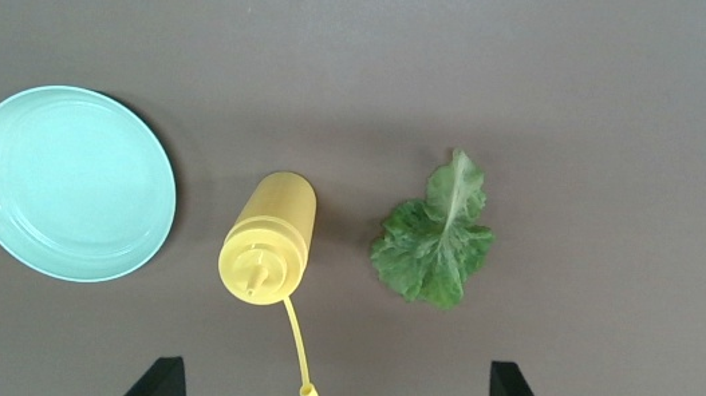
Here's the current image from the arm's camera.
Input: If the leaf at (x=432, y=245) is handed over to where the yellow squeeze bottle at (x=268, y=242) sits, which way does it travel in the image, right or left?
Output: Left
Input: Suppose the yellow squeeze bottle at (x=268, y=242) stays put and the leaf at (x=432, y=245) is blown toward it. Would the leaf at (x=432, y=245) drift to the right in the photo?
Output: No
